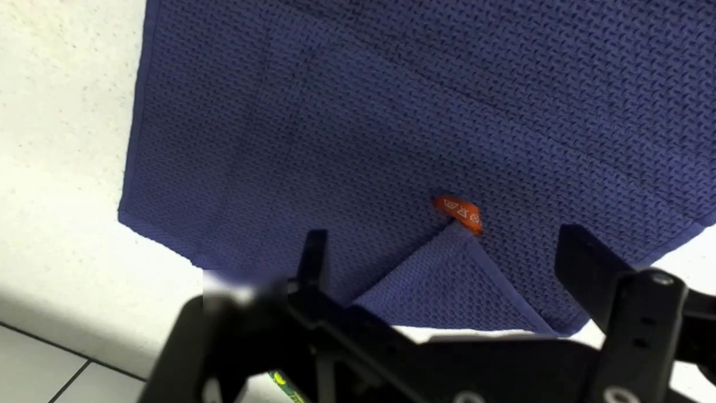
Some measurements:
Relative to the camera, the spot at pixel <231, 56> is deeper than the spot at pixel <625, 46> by 0.056 m.
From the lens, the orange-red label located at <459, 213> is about 0.263 m away.
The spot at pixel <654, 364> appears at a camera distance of 0.076 m.
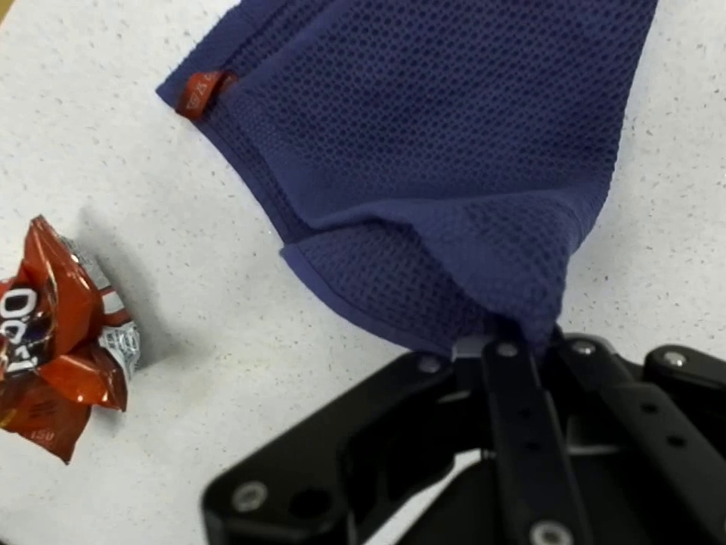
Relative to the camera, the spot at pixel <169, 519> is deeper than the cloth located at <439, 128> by 0.202 m.
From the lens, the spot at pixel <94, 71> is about 0.315 m away.
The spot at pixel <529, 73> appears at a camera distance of 0.258 m.
